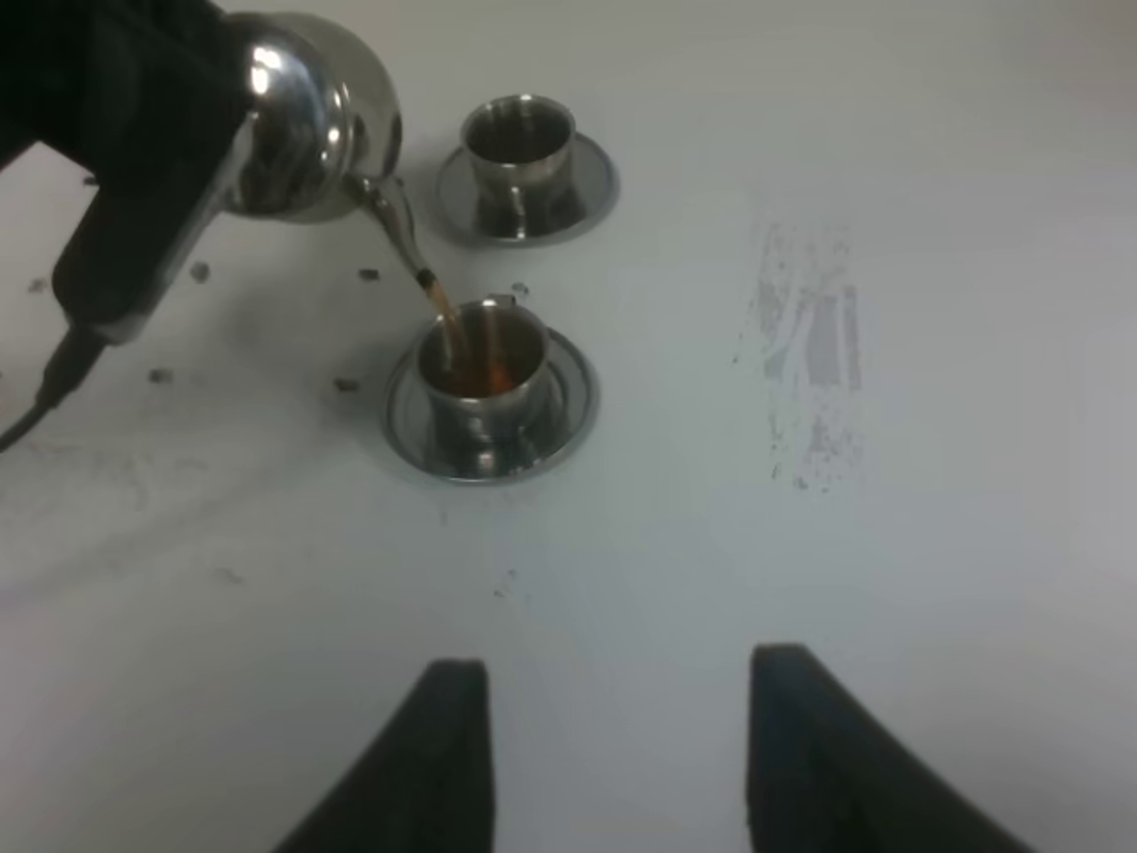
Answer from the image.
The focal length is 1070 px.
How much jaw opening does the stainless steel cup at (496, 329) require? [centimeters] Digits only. 5.3
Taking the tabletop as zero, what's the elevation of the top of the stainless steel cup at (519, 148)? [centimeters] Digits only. 4.0
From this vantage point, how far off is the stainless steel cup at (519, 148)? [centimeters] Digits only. 55.9
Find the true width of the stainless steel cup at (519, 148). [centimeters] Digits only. 5.1
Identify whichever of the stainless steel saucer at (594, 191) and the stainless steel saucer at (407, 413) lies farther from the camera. stainless steel saucer at (594, 191)
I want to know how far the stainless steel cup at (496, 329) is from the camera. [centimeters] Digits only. 46.0
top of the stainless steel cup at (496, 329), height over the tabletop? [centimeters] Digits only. 4.3
